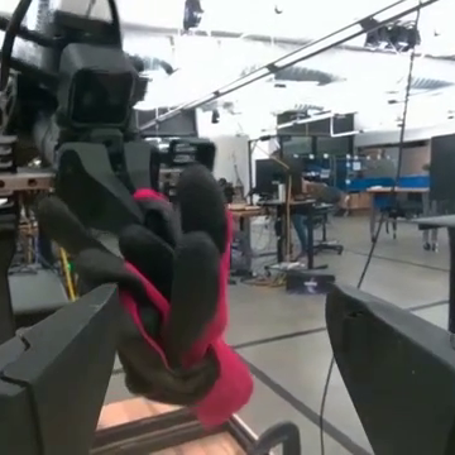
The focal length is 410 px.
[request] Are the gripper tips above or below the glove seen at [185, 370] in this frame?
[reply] The gripper tips appear above the glove seen at [185, 370] in the frame.
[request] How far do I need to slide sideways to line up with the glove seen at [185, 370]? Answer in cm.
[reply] I'd say 1.1 cm left.
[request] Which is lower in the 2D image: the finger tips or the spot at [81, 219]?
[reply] The finger tips are lower in the 2D image.
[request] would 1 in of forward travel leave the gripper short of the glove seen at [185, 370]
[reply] yes
